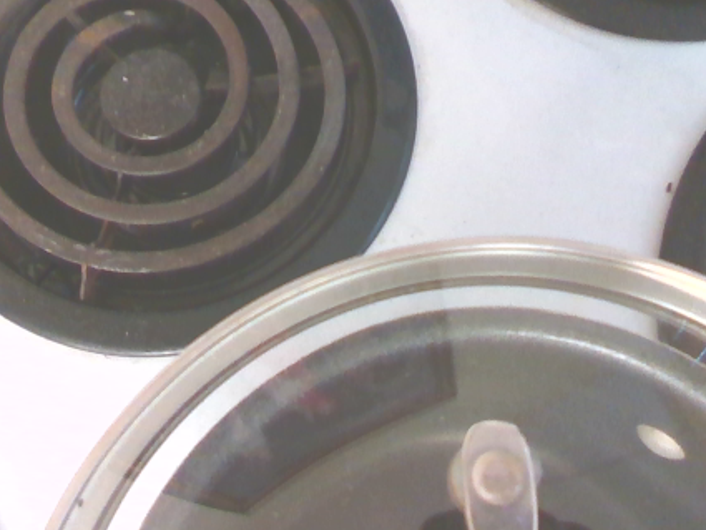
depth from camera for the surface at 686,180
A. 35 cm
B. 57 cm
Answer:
A
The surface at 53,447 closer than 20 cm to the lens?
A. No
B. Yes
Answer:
A
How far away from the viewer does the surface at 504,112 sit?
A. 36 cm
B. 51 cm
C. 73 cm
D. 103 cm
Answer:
A
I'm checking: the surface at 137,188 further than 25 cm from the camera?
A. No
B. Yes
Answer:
B
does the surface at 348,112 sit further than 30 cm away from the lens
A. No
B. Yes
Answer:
B
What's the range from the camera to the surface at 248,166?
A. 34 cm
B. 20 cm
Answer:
A
